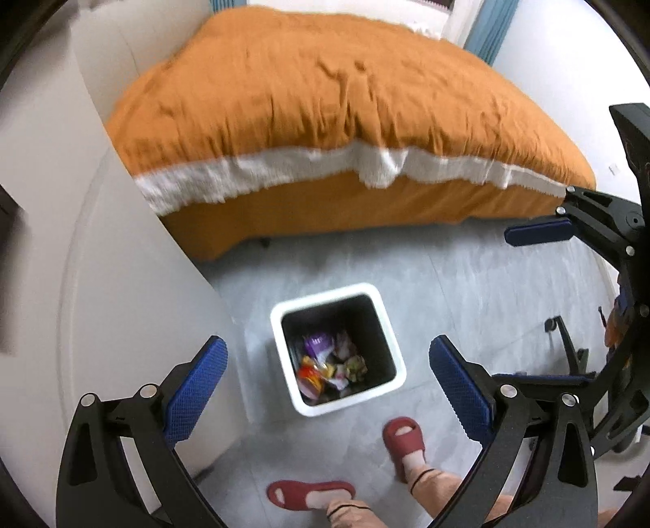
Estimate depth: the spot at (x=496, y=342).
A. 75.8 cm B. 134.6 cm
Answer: A. 75.8 cm
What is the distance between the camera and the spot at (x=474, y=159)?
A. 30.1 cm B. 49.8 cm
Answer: B. 49.8 cm
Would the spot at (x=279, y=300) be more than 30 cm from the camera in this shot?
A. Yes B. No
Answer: A. Yes
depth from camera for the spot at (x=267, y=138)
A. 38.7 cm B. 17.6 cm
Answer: A. 38.7 cm
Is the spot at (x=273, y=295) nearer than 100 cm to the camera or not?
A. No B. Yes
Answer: B. Yes
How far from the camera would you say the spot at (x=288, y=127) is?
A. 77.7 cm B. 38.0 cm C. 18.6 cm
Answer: B. 38.0 cm
